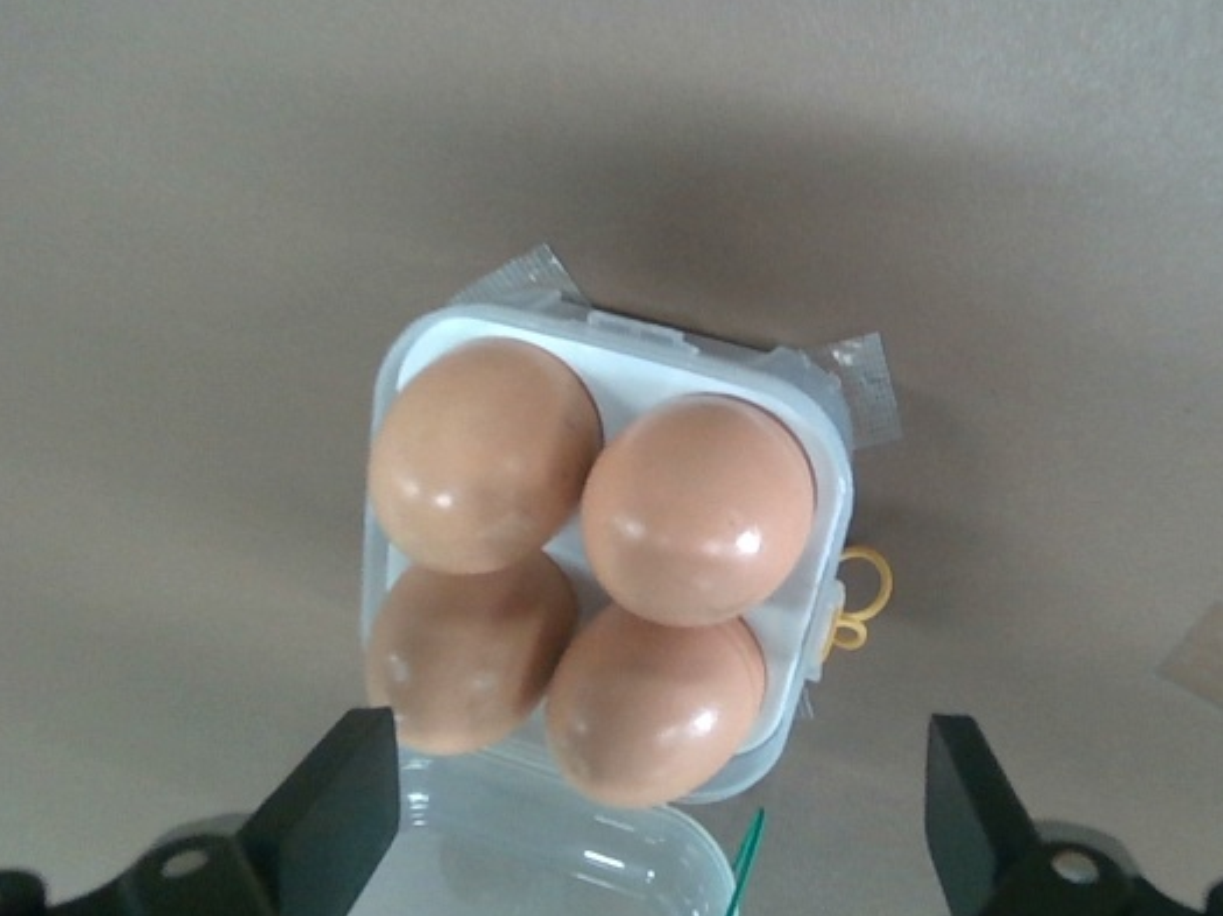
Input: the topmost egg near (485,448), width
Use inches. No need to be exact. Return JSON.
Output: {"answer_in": 2}
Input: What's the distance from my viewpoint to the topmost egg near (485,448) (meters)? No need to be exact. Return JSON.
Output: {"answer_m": 0.17}
